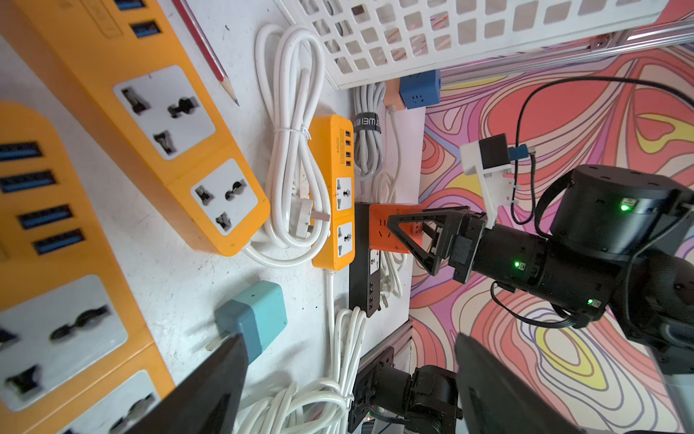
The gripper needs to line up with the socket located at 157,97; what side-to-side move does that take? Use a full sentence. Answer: The side-to-side move that centers the gripper on the socket located at 157,97 is 9.2 centimetres left.
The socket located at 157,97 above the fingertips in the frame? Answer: Yes.
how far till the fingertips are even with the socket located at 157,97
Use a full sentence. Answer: To be level with the socket located at 157,97, the gripper must still advance 6.6 centimetres.
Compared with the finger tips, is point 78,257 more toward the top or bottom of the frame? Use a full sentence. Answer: Point 78,257 is nearer the top of the frame than the finger tips.
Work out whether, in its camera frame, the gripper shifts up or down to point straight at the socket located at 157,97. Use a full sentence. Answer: From the wrist cam's viewpoint, getting the tool on the socket located at 157,97 means going up.
